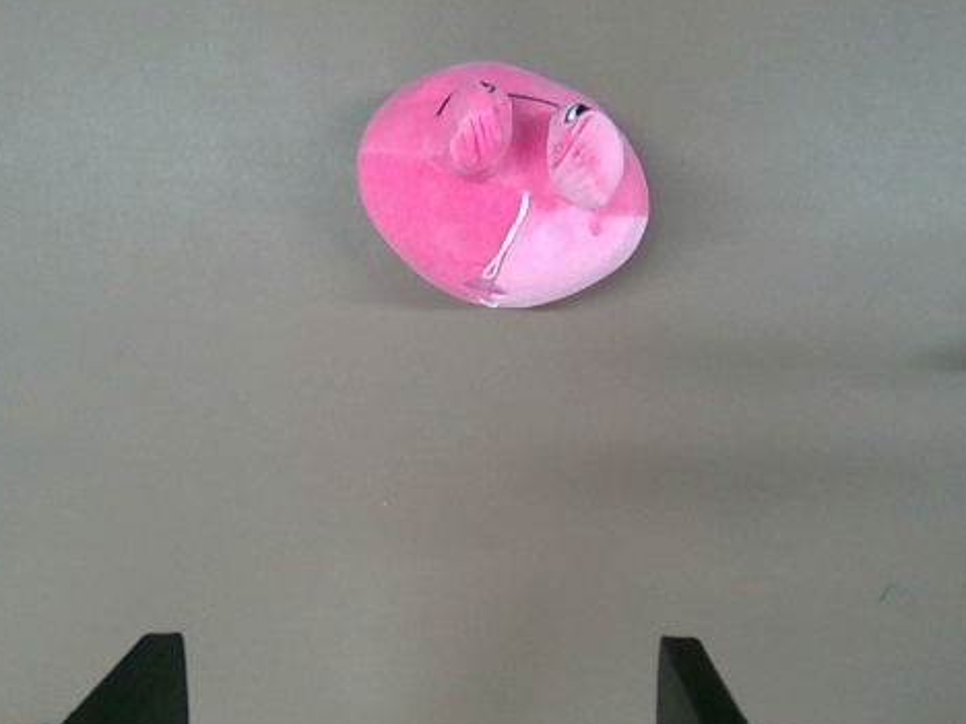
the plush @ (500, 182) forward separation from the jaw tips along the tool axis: 30.6 centimetres
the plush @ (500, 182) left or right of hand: Right
